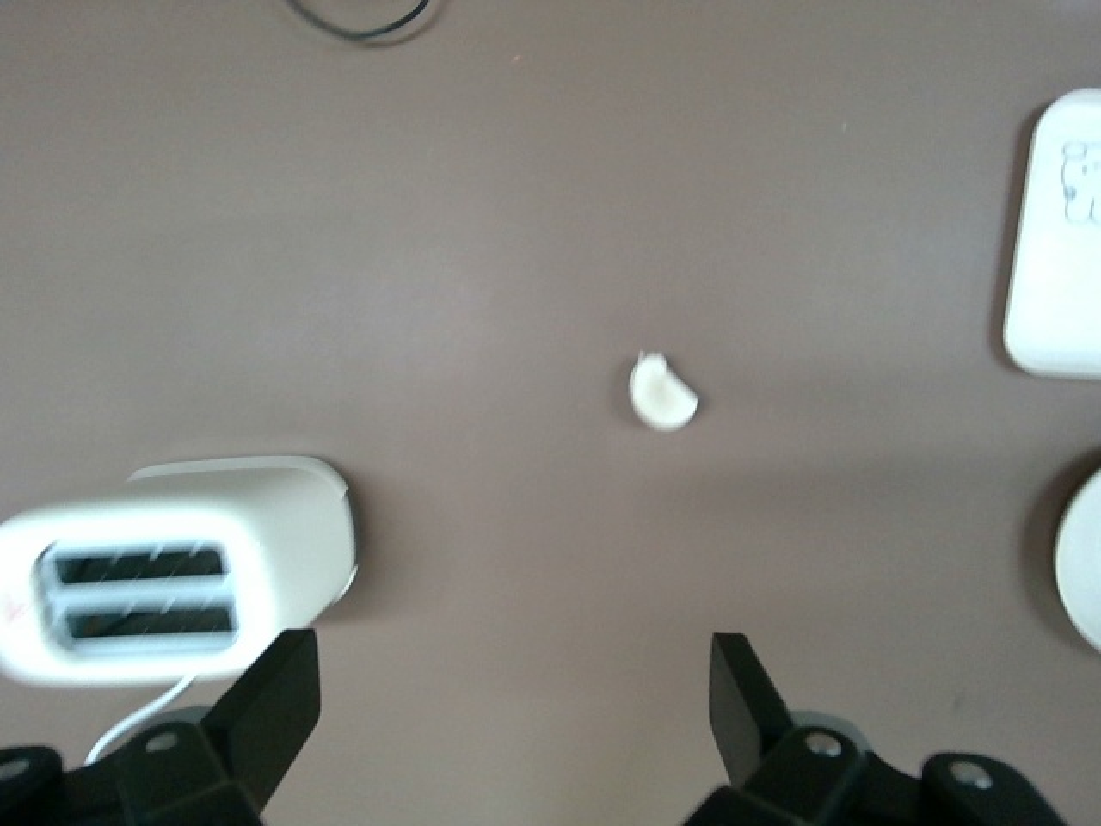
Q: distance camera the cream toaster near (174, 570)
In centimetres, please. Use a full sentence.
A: The camera sees the cream toaster near (174, 570) at a depth of 47.4cm.
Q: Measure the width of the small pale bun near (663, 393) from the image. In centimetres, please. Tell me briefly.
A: Width-wise, the small pale bun near (663, 393) comes in at 4.8cm.
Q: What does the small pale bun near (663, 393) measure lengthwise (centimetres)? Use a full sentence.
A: The estimated length of the small pale bun near (663, 393) is 6.8cm.
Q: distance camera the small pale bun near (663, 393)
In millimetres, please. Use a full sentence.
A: The small pale bun near (663, 393) has a depth from the camera of 573mm.
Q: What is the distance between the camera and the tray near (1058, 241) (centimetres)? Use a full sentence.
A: Looking through the camera, the tray near (1058, 241) is about 54.1cm away.
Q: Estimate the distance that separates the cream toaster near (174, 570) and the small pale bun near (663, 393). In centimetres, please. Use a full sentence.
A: A string stretched from the cream toaster near (174, 570) to the small pale bun near (663, 393) would measure 40.0cm.
